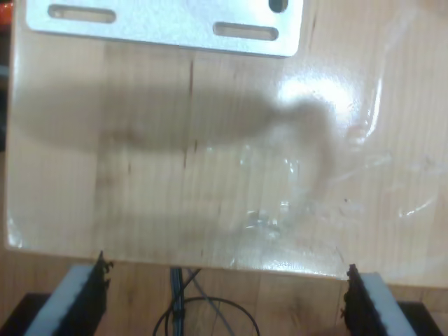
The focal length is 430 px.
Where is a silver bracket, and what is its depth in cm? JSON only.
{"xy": [167, 29], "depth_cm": 20.8}
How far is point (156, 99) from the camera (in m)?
0.216
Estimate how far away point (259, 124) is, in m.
0.221
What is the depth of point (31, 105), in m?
0.214
